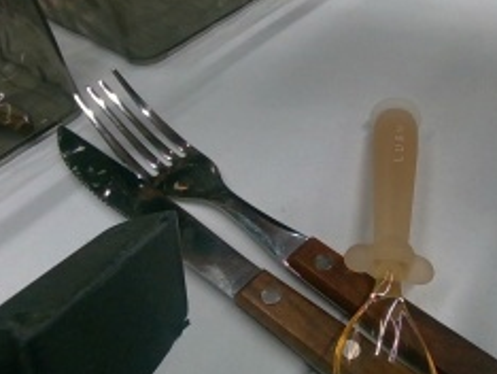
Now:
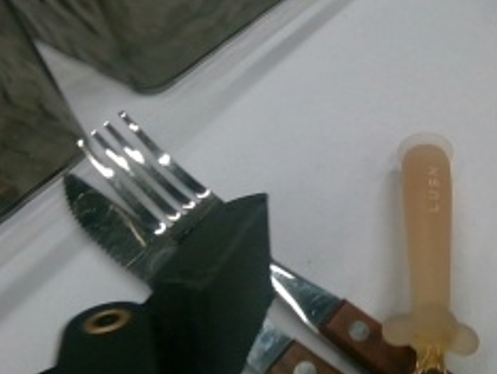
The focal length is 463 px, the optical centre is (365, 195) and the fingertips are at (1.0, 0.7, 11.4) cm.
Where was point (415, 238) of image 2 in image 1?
[380, 182]
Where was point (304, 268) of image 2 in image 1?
[278, 213]
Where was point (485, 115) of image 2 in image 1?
[455, 91]
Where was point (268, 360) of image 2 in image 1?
[239, 285]
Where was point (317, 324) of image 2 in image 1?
[286, 257]
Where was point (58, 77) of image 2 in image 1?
[60, 45]
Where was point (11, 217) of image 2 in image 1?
[9, 162]
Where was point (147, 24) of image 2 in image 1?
[143, 3]
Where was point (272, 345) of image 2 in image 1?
[243, 274]
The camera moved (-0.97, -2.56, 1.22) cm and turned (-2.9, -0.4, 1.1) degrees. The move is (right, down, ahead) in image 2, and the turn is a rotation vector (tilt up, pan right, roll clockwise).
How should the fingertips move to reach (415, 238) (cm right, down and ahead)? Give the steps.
Same point in image 1: (380, 182)
Lens distortion: small
Without the rotation = (380, 182) rotated by (2.9, 0.4, -1.1) degrees = (383, 158)
Parallax in y = 158 - 238 = -80 px
Pixels from centre = 158 - 195 = -37 px
Depth = (focal length * move down - pixels from centre * move ahead) / parallax = (463 * (-2.56) - (-37) * 1.22) / (-80) = (-1185.28 - (-45.14)) / (-80) = -1140.14 / (-80) = 14.3 cm
Right of the camera = (x - centre x) * depth / focal length = (415 - 365) * 14.3 / 463 = 1.5 cm
Down from the camera = (y - centre y) * depth / focal length = (238 - 195) * 14.3 / 463 = 1.3 cm
Offset = (right, down, depth) - fingertips = (1.5, 1.3, 14.3) - (1.0, 0.7, 11.4) = (0.5, 0.6, 2.9) cm
Would closing now pinch that exact spot? no
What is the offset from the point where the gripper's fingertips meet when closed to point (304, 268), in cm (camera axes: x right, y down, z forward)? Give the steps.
Same point in image 1: (278, 213)
Lens distortion: small
Without the rotation = (278, 213) rotated by (2.9, 0.4, -1.1) degrees = (282, 191)
Parallax in y = 191 - 268 = -77 px
Pixels from centre = 191 - 195 = -4 px
Depth = (focal length * move down - pixels from centre * move ahead) / parallax = (463 * (-2.56) - (-4) * 1.22) / (-77) = (-1185.28 - (-4.88)) / (-77) = -1180.4 / (-77) = 15.3 cm
Right of the camera = (x - centre x) * depth / focal length = (304 - 365) * 15.3 / 463 = -2.0 cm
Down from the camera = (y - centre y) * depth / focal length = (268 - 195) * 15.3 / 463 = 2.4 cm
Offset = (right, down, depth) - fingertips = (-2.0, 2.4, 15.3) - (1.0, 0.7, 11.4) = (-3.0, 1.7, 3.9) cm
Would closing now pinch that exact spot? no
